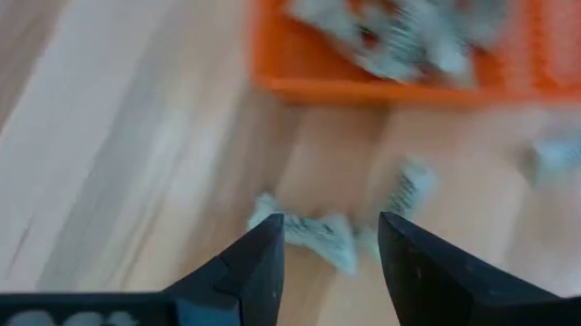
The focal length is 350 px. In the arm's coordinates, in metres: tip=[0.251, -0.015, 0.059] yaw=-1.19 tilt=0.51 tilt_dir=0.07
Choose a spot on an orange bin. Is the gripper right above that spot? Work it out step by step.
Orange bin: pixel (550, 66)
Where the gripper would land: (306, 225)
Error right in the picture ≈ 0.115 m
Error up in the picture ≈ 0.075 m
Picture right, in the arm's axes = (cos(yaw), sin(yaw)) = (cos(-1.19), sin(-1.19)) = (0.372, -0.928)
Picture up, in the arm's axes = (-sin(yaw), cos(yaw)) = (0.928, 0.372)
Move = error right × picture right + error up × picture up = 0.115 × (0.372, -0.928) + 0.075 × (0.928, 0.372) = (0.112, -0.079) m
Target = tip + move = (0.251, -0.015) + (0.112, -0.079) = (0.363, -0.094) m
Length of the move = √(0.112² + (-0.079)²) = 0.137 m
Lined up (within 0.02 m)? 0.137 ≥ 0.02, so no
